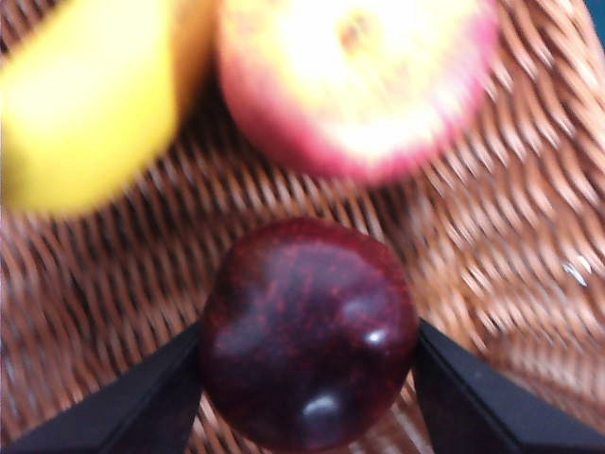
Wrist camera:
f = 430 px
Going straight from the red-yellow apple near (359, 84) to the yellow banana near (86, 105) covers 0.060 m.
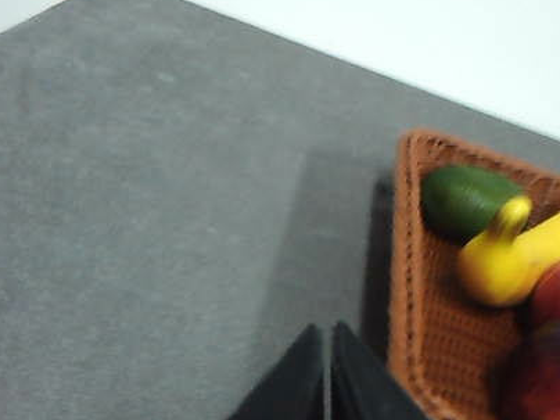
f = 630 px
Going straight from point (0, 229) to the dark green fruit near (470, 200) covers 0.296 m.
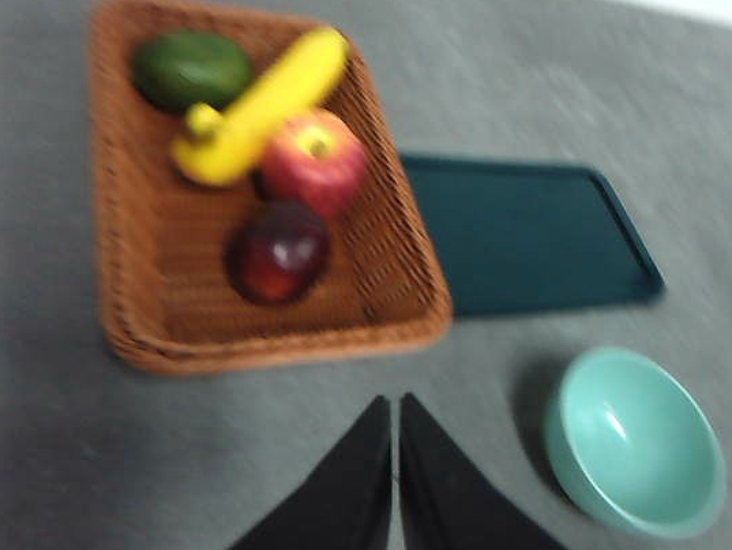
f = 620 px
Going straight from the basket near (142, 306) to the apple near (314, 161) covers 0.137 m.
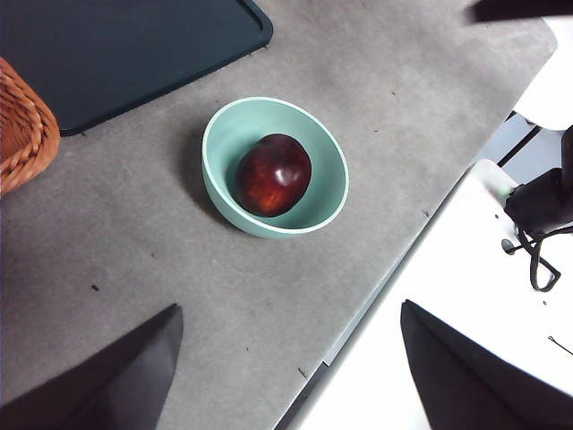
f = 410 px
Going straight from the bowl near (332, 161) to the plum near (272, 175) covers 0.064 m.
